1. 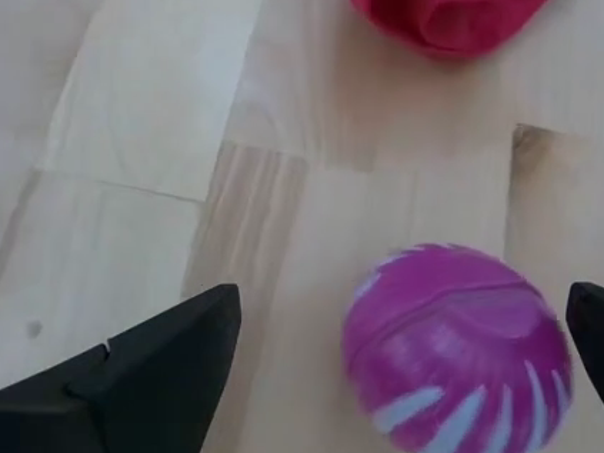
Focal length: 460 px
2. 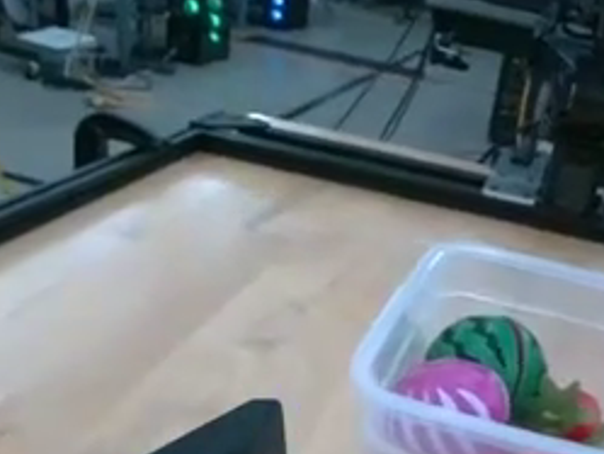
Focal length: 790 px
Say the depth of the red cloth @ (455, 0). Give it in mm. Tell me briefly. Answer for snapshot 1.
119 mm.
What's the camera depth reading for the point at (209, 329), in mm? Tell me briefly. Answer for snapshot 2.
475 mm or so.
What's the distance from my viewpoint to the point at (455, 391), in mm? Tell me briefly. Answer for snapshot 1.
87 mm, roughly.
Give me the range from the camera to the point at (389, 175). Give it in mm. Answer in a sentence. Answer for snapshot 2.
I'd estimate 752 mm.
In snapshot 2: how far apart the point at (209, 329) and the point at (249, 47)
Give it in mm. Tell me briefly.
Approximately 4288 mm.
